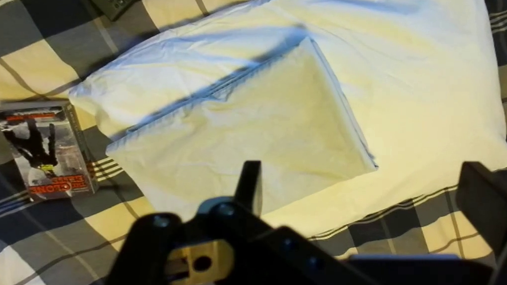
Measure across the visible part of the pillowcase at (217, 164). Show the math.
Actual size ~ 36.1 cm
Opposite edges: (148, 198), (345, 101)
Size in the image = sqrt((345 - 148)**2 + (198 - 101)**2) = 220 px
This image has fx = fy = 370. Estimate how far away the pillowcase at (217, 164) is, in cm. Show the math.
Distance = focal length * actual size / size in the image = 370 * 36.1 / 220 = 60.7 cm
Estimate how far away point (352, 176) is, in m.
0.600
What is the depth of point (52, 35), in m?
0.541
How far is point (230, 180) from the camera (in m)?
0.599
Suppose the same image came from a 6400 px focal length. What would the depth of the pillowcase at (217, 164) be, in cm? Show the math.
Distance = focal length * actual size / size in the image = 6400 * 36.1 / 220 = 1050.2 cm
